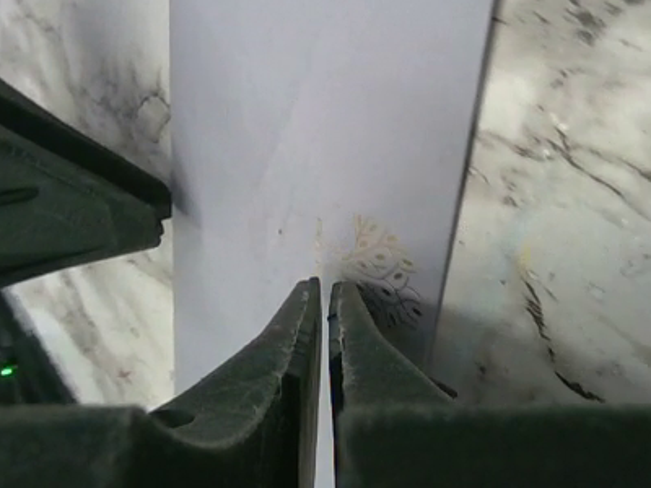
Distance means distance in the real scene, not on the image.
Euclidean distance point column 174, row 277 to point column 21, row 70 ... 16 centimetres
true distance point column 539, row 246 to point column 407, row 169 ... 3 centimetres
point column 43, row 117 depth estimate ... 20 centimetres
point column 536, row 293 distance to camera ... 11 centimetres
